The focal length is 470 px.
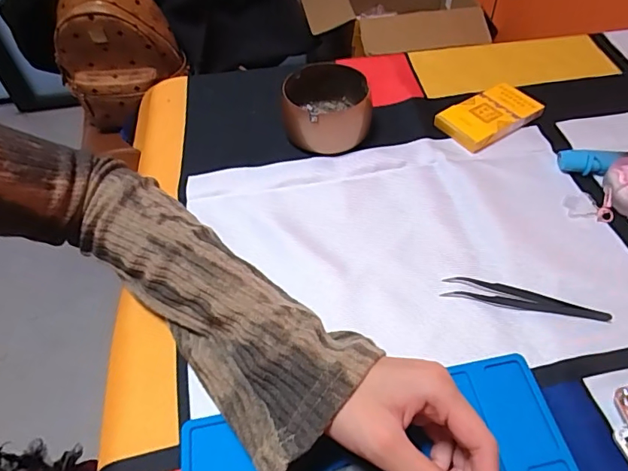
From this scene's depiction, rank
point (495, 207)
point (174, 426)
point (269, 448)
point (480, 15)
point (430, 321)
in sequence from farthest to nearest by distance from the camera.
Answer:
point (480, 15)
point (495, 207)
point (430, 321)
point (174, 426)
point (269, 448)

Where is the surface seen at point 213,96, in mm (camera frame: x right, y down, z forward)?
(-112, -155, 536)

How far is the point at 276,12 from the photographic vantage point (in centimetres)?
107.5

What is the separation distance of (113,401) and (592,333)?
0.33 m

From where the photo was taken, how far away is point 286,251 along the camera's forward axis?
38.8cm

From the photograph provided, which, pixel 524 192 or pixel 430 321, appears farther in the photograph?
pixel 524 192

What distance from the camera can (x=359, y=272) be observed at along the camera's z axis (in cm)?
37.3

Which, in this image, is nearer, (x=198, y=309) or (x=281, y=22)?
(x=198, y=309)

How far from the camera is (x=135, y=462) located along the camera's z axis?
0.29 meters

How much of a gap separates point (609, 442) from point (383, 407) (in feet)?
0.51

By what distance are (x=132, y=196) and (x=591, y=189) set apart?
388 mm

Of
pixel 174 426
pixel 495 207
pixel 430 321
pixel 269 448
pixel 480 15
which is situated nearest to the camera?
pixel 269 448

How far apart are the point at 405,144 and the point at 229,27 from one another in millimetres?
776

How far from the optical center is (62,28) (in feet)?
2.73

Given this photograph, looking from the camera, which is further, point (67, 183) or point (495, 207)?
point (495, 207)

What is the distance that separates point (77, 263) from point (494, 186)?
50.38 inches

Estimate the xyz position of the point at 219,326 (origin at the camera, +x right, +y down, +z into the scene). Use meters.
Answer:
(-0.062, 0.060, 0.317)

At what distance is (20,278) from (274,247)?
4.158ft

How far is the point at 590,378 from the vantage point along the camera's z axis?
306 mm

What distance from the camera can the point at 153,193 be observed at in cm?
36.1

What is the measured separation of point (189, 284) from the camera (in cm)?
32.0

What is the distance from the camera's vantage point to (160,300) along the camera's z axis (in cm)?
34.1

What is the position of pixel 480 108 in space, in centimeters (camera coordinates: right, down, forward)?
(17.1, -12.9, 47.7)
